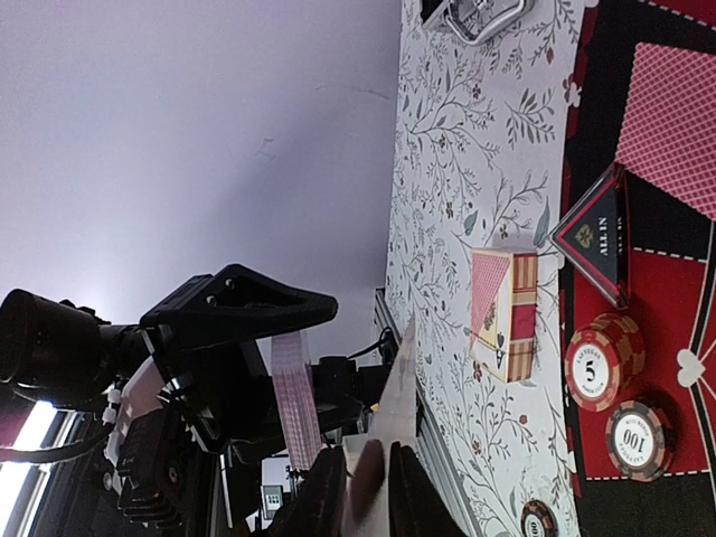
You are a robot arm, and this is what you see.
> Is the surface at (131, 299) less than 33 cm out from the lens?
Nope.
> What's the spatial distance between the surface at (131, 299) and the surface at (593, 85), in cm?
Looks like 80.9 cm.
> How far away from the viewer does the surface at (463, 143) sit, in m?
Close to 0.338 m.
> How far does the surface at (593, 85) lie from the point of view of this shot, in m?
Estimated at 0.161 m.
